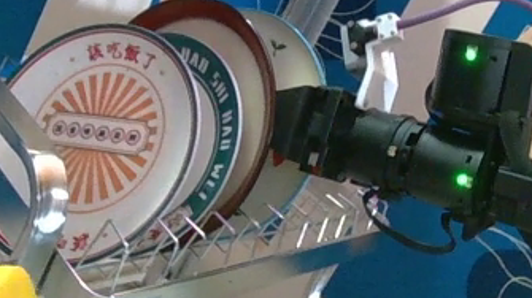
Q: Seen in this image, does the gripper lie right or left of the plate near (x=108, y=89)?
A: right
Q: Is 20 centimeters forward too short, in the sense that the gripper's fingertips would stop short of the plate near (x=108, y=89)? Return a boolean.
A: True
